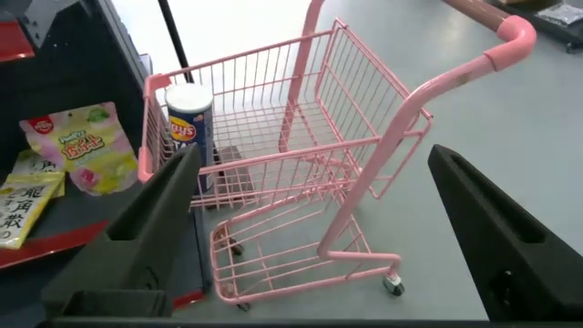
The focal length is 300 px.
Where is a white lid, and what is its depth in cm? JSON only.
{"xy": [189, 97], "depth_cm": 43.9}
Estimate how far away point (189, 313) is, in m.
0.962
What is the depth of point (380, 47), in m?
2.303
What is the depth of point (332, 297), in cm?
108.6
